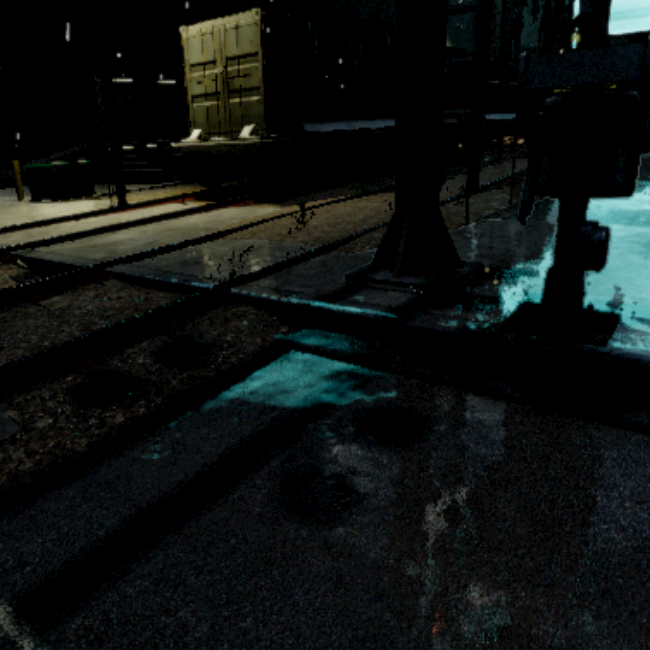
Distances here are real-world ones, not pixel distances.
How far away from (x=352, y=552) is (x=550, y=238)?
6236 mm

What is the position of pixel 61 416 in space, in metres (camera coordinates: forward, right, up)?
(3.52, -1.78, -0.61)

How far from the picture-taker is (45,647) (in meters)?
2.03

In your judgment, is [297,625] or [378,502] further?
[378,502]

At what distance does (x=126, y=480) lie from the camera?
9.92 feet

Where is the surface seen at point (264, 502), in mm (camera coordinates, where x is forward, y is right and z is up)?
(2878, -329, -911)

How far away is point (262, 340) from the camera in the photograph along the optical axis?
15.9 feet

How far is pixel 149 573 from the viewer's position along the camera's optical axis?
7.87 feet

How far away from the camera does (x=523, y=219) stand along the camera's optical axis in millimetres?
4624

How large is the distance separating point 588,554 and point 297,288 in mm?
3641

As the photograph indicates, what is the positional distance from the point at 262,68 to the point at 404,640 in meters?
12.1

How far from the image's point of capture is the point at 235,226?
917cm

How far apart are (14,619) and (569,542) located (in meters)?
2.40

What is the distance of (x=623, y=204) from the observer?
11.5 m

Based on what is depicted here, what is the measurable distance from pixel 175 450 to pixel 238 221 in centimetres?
718

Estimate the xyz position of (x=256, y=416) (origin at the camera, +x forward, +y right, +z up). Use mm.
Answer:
(3722, -485, -609)

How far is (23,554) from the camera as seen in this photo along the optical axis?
97.1 inches

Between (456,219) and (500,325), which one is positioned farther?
(456,219)

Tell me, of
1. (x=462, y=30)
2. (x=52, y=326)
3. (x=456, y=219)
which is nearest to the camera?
(x=52, y=326)

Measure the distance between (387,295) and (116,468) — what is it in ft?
10.2

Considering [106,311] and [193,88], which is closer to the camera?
[106,311]

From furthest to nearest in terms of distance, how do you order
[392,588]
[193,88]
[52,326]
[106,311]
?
1. [193,88]
2. [106,311]
3. [52,326]
4. [392,588]

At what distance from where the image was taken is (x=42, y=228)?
10131mm
